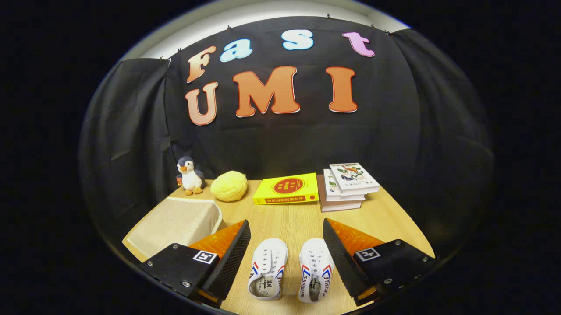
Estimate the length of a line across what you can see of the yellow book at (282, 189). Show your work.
Actual span ~ 26.2 cm
Edge pixels: (255, 192), (317, 186)
Apparent span = sqrt((317 - 255)**2 + (192 - 186)**2) = 62 px
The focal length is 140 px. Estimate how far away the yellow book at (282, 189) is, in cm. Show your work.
Distance from the camera = focal length * actual span / apparent span = 140 * 26.2 / 62 = 59.2 cm
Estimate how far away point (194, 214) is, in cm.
27.0
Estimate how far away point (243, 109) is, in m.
0.746
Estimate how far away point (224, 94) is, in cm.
72.6
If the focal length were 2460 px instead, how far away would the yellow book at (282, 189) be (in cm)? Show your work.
Distance from the camera = focal length * actual span / apparent span = 2460 * 26.2 / 62 = 1039.5 cm
